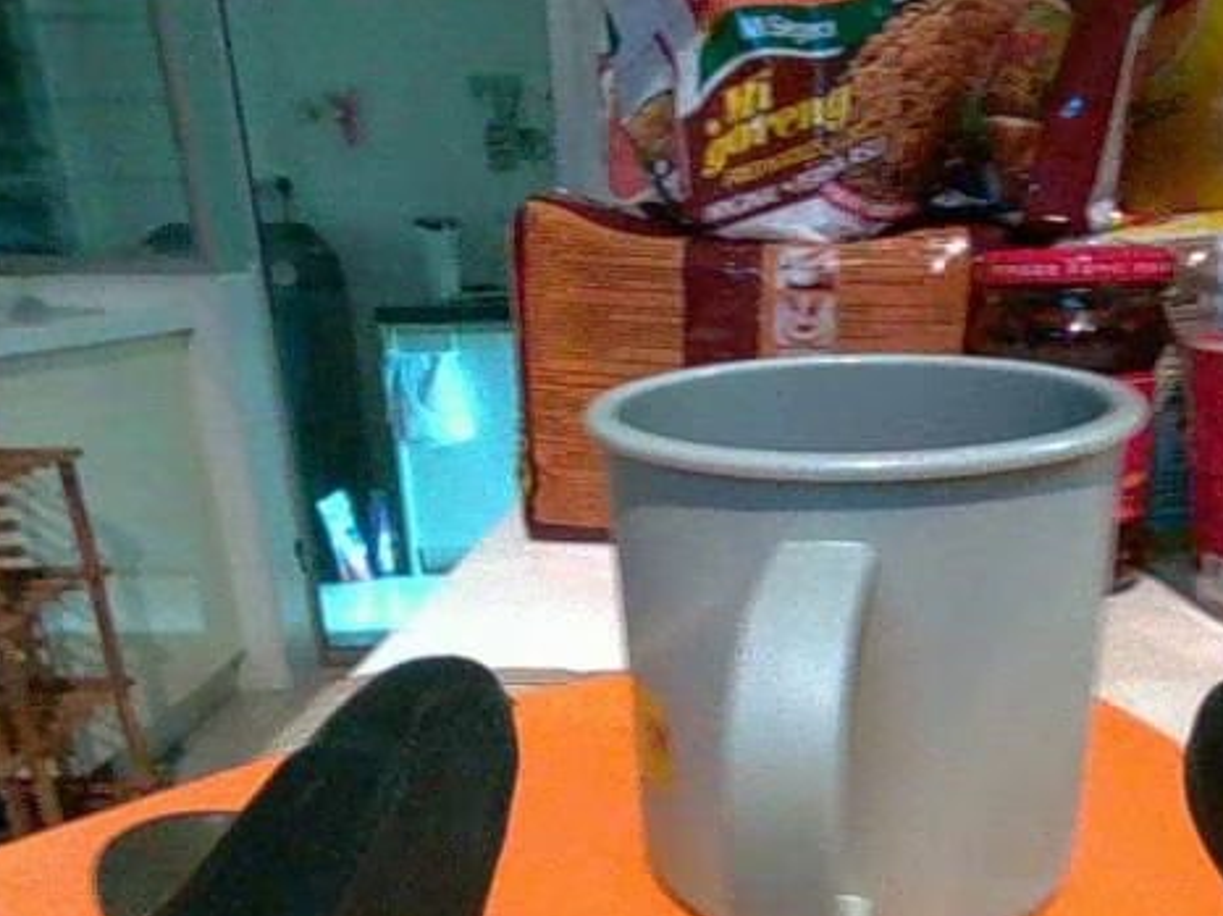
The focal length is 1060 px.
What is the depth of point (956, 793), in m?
0.142
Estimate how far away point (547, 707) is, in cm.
23.3
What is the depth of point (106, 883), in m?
0.167
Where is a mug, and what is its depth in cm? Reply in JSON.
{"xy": [867, 541], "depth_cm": 12.9}
